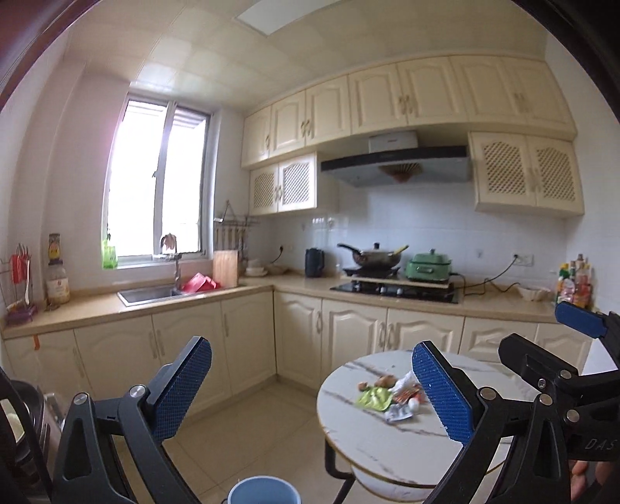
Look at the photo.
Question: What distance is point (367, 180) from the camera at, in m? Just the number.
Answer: 1.70

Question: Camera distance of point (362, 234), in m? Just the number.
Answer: 1.97

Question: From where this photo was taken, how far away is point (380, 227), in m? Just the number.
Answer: 1.87

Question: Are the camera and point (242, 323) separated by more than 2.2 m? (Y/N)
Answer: N.

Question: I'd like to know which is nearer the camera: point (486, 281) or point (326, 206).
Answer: point (486, 281)

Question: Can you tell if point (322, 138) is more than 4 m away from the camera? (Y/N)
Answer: N.

